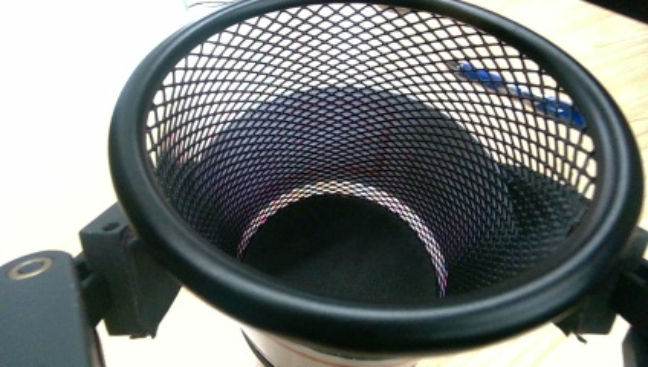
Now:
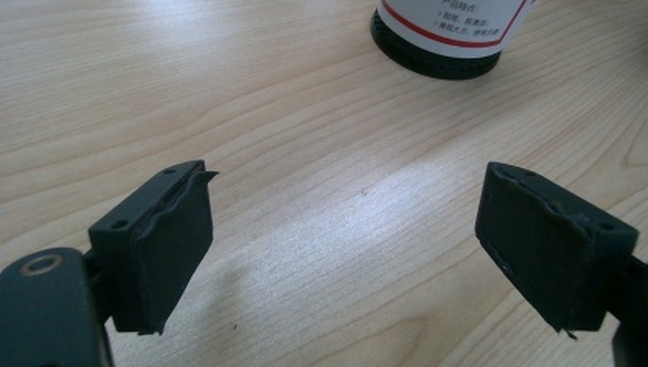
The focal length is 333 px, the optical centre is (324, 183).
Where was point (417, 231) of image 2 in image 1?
out of view
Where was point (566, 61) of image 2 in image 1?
out of view
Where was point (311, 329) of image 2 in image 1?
out of view
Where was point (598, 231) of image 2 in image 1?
on the gripper
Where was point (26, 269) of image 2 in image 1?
on the gripper
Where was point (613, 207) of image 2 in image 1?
out of view
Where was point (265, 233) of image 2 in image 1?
out of view
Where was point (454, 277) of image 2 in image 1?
out of view
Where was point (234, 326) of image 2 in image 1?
out of view
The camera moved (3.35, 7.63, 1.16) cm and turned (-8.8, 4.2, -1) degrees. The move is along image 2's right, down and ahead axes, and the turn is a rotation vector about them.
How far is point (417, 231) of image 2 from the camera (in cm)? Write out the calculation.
Same point in image 1: out of view, so can't triangulate
Estimated depth ≈ 14.0 cm
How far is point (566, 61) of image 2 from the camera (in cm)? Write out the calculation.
Same point in image 1: out of view, so can't triangulate
Estimated depth ≈ 21.4 cm
